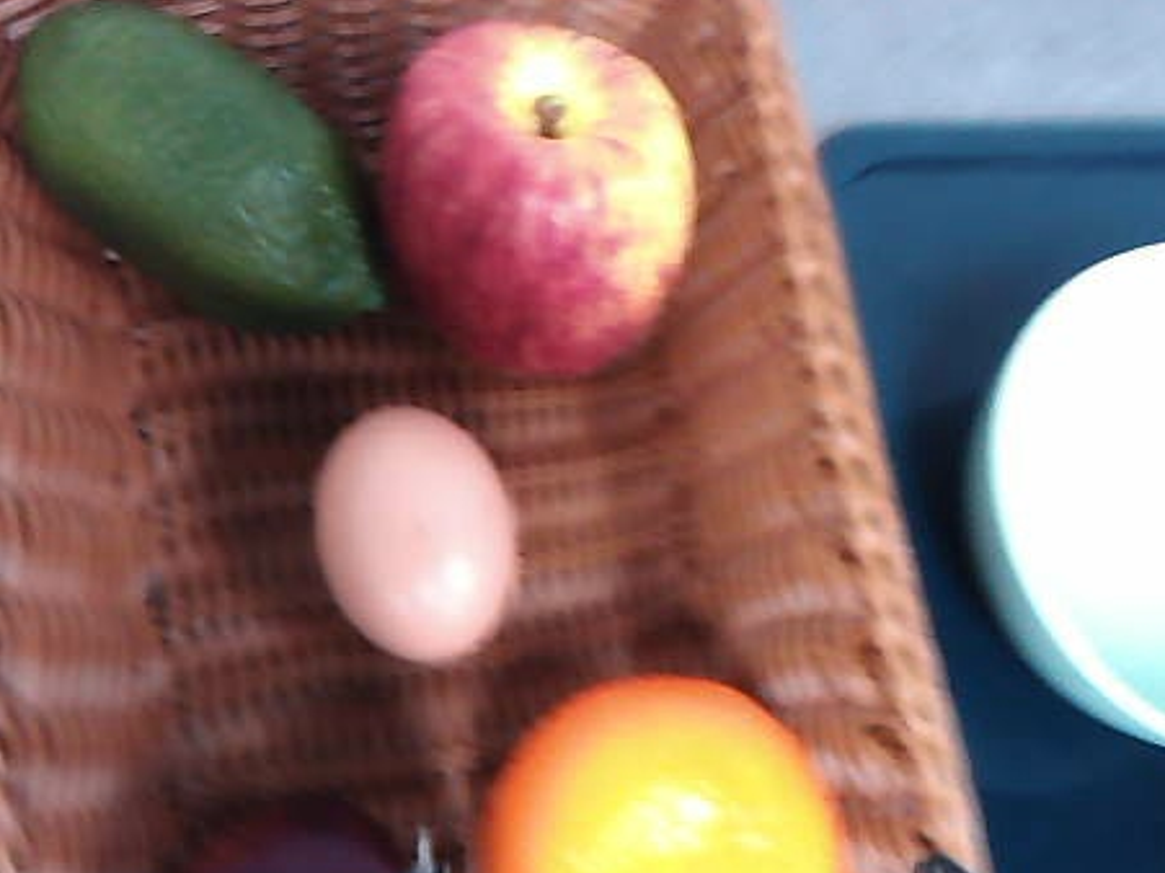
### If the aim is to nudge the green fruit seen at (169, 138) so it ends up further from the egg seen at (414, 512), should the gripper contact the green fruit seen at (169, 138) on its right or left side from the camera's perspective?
right

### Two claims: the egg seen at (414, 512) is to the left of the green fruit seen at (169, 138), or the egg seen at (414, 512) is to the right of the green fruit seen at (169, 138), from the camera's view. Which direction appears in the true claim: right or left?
right

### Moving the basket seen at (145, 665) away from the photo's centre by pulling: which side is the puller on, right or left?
left

